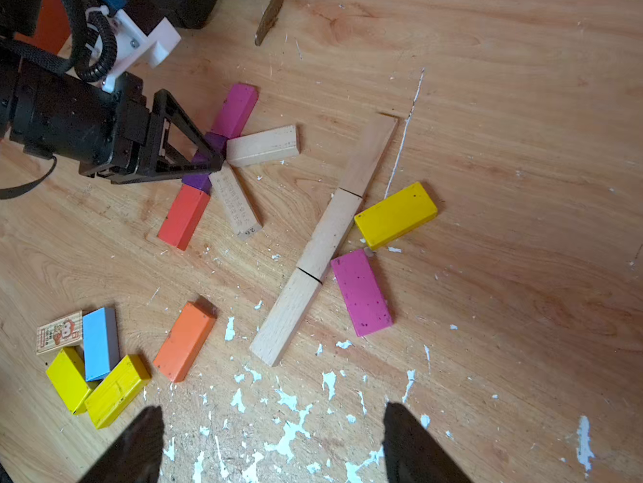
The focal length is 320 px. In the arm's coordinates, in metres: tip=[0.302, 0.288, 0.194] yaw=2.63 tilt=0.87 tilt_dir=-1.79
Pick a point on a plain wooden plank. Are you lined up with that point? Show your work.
Plain wooden plank: at (239, 200)
Where the gripper would land, going straight down: (349, 390)
Offset right in the picture: about -0.093 m
Offset up in the picture: about 0.160 m
Picture right, in the arm's axes = (cos(yaw), sin(yaw)) = (cos(2.63), sin(2.63)) = (-0.872, 0.490)
Picture up, in the arm's axes = (-sin(yaw), cos(yaw)) = (-0.490, -0.872)
Move = offset right * picture right + offset up * picture up = -0.093 * (-0.872, 0.490) + 0.160 * (-0.490, -0.872) = (0.003, -0.185) m
Target = tip + move = (0.302, 0.288) + (0.003, -0.185) = (0.305, 0.103) m
Distance to move = sqrt(0.003^2 + (-0.185)^2) = 0.185 m
Lined up (within 0.02 m)? 0.185 >= 0.02, so no
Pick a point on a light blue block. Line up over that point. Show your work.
Light blue block: at (101, 341)
Where the gripper would land, going straight down: (349, 390)
Offset right in the picture: about -0.237 m
Offset up in the picture: about 0.036 m
Picture right, in the arm's axes = (cos(yaw), sin(yaw)) = (cos(2.63), sin(2.63)) = (-0.872, 0.490)
Picture up, in the arm's axes = (-sin(yaw), cos(yaw)) = (-0.490, -0.872)
Move = offset right * picture right + offset up * picture up = -0.237 * (-0.872, 0.490) + 0.036 * (-0.490, -0.872) = (0.189, -0.148) m
Target = tip + move = (0.302, 0.288) + (0.189, -0.148) = (0.491, 0.140) m
Distance to move = sqrt(0.189^2 + (-0.148)^2) = 0.240 m
Lined up to begin with (within 0.02 m)? 0.240 >= 0.02, so no
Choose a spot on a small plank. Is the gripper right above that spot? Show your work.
Small plank: at (61, 331)
Where the gripper would land, going straight down: (349, 390)
Offset right in the picture: about -0.293 m
Offset up in the picture: about 0.046 m
Picture right, in the arm's axes = (cos(yaw), sin(yaw)) = (cos(2.63), sin(2.63)) = (-0.872, 0.490)
Picture up, in the arm's axes = (-sin(yaw), cos(yaw)) = (-0.490, -0.872)
Move = offset right * picture right + offset up * picture up = -0.293 * (-0.872, 0.490) + 0.046 * (-0.490, -0.872) = (0.233, -0.184) m
Target = tip + move = (0.302, 0.288) + (0.233, -0.184) = (0.535, 0.104) m
Distance to move = sqrt(0.233^2 + (-0.184)^2) = 0.297 m
Lined up (within 0.02 m)? 0.297 >= 0.02, so no
